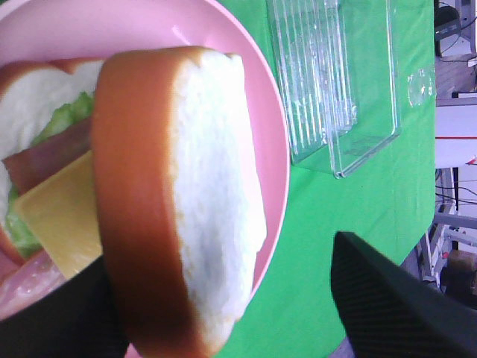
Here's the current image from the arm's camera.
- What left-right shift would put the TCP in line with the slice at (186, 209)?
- Left: 11 mm
